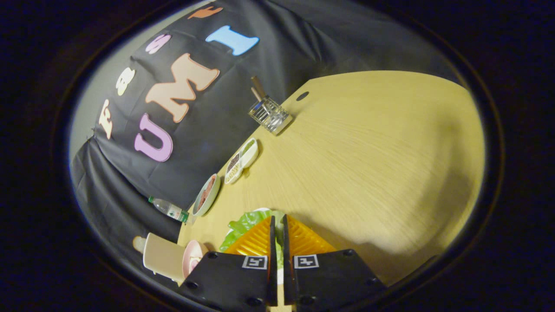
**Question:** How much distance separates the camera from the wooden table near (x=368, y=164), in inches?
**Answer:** 5.0 inches

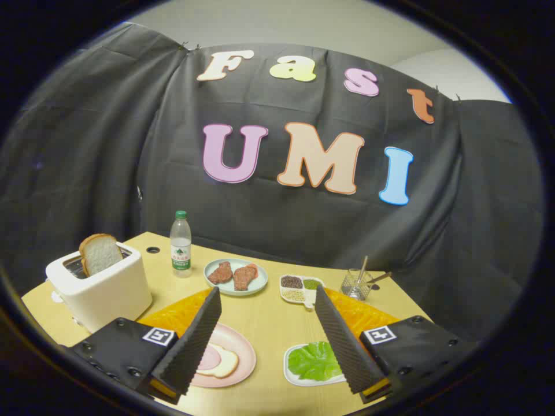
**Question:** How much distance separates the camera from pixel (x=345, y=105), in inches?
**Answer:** 29.5 inches

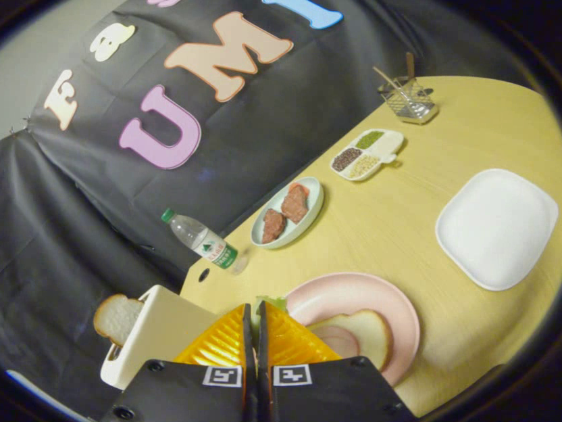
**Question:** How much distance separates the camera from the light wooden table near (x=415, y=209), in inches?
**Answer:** 10.3 inches

